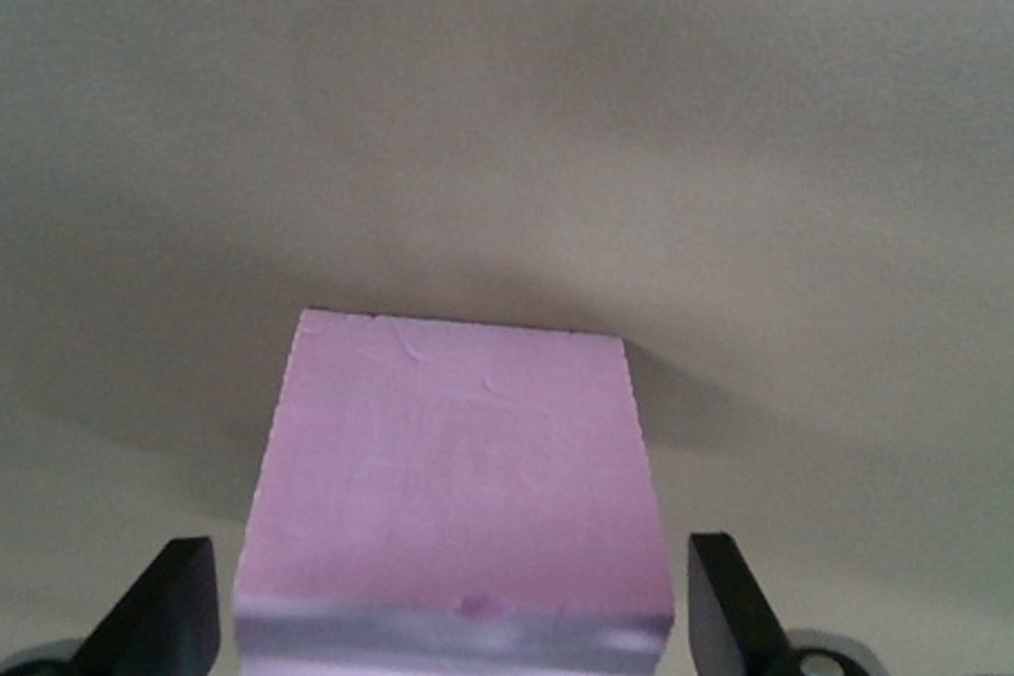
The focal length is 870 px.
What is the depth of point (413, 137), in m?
0.146
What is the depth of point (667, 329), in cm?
16.4
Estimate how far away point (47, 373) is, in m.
0.192
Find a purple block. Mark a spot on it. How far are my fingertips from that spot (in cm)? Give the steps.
Where the fingertips would meet: at (454, 552), depth ≈ 16.4 cm
Purple block: at (453, 601), depth ≈ 11.5 cm
Forward = object depth − fingertip depth = 11.5 − 16.4 = -4.9 cm
Right of the fingertips ≈ 0.3 cm
Down from the fingertips ≈ -1.1 cm
Distance = √(forward² + right² + down²) = √((-4.9)² + 0.3² + (-1.1)²) = 5.0 cm
